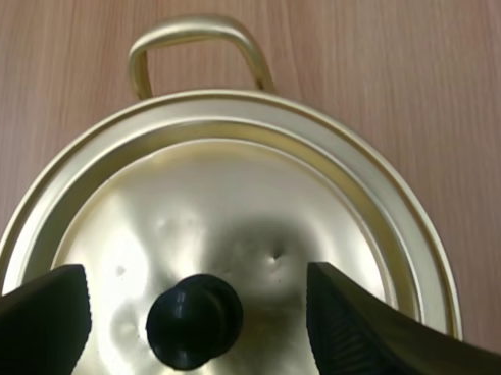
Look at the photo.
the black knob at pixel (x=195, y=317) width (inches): 1.3
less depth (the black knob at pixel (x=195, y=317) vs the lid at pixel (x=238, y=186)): black knob
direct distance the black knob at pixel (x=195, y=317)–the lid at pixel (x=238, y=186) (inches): 2.1
